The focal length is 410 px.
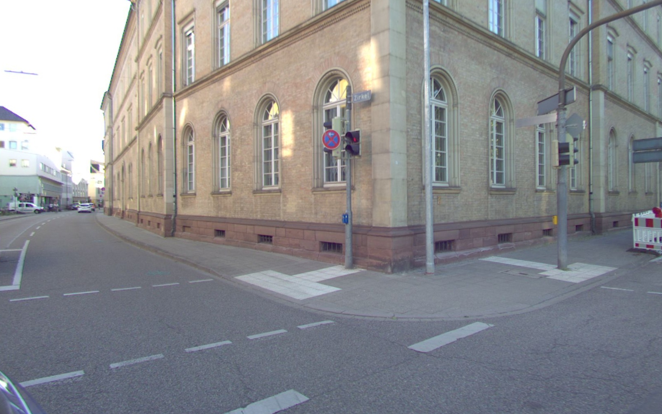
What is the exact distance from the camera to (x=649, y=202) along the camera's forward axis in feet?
70.9

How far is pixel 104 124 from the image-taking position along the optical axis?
55.7 meters

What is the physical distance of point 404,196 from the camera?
28.2 feet

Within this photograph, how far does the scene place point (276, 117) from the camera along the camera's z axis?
1216 cm

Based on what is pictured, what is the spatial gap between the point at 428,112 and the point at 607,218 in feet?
41.4

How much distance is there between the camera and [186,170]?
17205 millimetres

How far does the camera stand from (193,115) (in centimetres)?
1624

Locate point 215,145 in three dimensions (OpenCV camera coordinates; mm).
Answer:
(-4199, -2164, 14929)

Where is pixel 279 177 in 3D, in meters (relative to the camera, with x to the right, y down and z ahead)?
(-1.45, -0.82, 11.64)

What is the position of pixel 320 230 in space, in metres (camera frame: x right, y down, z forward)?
(-0.26, 0.57, 10.10)

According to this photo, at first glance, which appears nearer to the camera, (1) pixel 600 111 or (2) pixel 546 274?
(2) pixel 546 274

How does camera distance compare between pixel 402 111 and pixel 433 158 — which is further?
pixel 433 158

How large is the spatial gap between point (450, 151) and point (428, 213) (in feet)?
8.98

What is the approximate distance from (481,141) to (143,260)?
10.2m

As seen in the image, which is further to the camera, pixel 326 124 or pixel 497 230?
pixel 497 230

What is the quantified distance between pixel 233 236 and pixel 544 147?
1115 cm

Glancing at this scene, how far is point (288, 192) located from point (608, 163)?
46.7 ft

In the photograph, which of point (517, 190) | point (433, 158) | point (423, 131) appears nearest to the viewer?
point (423, 131)

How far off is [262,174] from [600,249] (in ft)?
35.7

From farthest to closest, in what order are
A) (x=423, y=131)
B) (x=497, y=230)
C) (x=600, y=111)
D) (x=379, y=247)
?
(x=600, y=111) > (x=497, y=230) > (x=423, y=131) > (x=379, y=247)

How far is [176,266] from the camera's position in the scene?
36.1 ft

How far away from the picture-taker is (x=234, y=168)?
1370cm

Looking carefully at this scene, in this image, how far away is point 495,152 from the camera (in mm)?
11735
